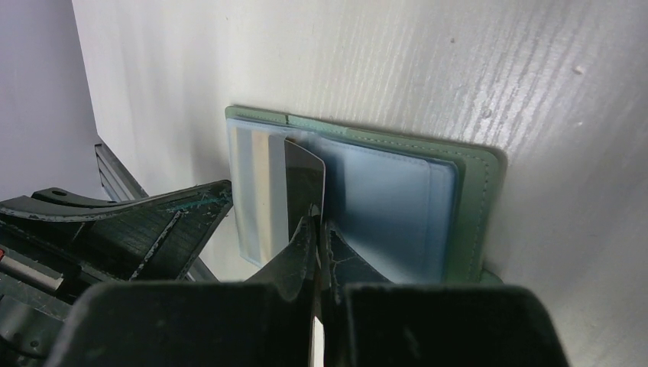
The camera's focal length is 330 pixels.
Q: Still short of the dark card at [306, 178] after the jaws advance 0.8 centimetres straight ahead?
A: Yes
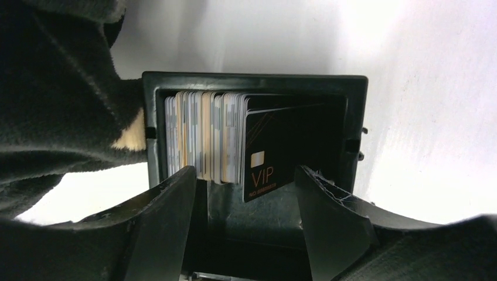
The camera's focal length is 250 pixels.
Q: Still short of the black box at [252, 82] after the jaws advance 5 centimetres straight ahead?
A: No
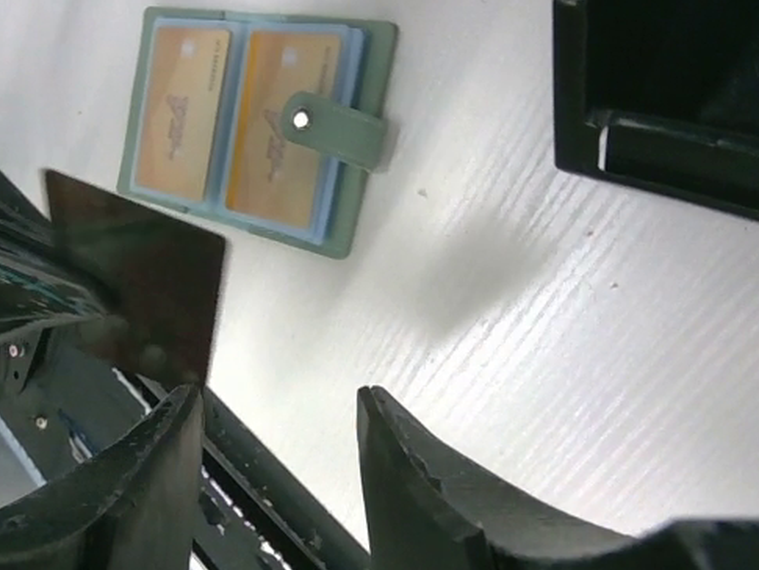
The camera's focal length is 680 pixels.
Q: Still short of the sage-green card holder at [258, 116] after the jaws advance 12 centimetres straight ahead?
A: Yes
